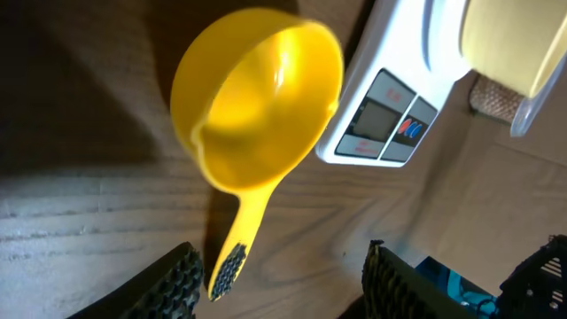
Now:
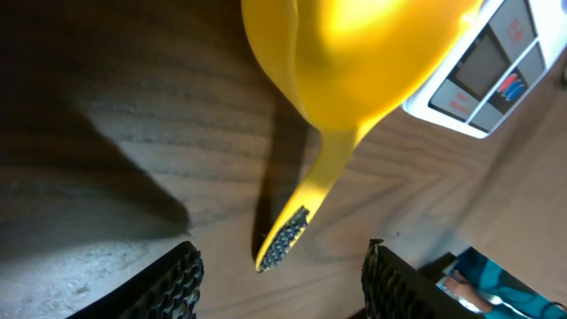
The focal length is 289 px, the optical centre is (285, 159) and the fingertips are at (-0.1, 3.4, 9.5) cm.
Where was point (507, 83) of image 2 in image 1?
[405, 126]
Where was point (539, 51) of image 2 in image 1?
[424, 101]
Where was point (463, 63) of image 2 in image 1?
[356, 122]
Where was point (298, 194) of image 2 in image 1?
[231, 235]
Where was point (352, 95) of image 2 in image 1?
[259, 162]
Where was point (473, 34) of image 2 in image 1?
[355, 104]
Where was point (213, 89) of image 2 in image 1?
[159, 168]
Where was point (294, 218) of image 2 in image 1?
[233, 253]
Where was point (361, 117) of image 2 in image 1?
[268, 178]
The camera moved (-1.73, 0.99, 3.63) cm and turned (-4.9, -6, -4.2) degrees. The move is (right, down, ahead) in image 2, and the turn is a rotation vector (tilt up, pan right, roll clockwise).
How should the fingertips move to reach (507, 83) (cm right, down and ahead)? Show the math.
Match in image 1: (405, 126)
Lens distortion: small
With the camera's turn undone = (405, 126) rotated by (4.9, 6, 4.2) degrees = (447, 109)
Parallax in x = 447 - 507 = -60 px
Pixels from centre = 447 - 285 = 162 px
Depth = (focal length * move right - pixels from centre * move ahead) / parallax = (289 * (-1.73) - 162 * 3.63) / (-60) = (-499.97 - 588.06) / (-60) = -1088.03 / (-60) = 18.1 cm
Right of the camera: about 14.1 cm
Down from the camera: about -4.9 cm
Offset = (right, down, depth) - fingertips = (14.1, -4.9, 18.1) - (-0.1, 3.4, 9.5) = (14.2, -8.3, 8.6) cm
Between the fingers? no
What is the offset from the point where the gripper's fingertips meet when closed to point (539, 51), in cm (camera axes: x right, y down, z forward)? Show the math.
Match in image 1: (424, 101)
Lens distortion: small
With the camera's turn undone = (424, 101) rotated by (4.9, 6, 4.2) degrees = (472, 83)
Parallax in x = 472 - 539 = -67 px
Pixels from centre = 472 - 285 = 187 px
Depth = (focal length * move right - pixels from centre * move ahead) / parallax = (289 * (-1.73) - 187 * 3.63) / (-67) = (-499.97 - 678.81) / (-67) = -1178.78 / (-67) = 17.6 cm
Right of the camera: about 15.7 cm
Down from the camera: about -6.7 cm
Offset = (right, down, depth) - fingertips = (15.7, -6.7, 17.6) - (-0.1, 3.4, 9.5) = (15.8, -10.1, 8.1) cm
Between the fingers? no
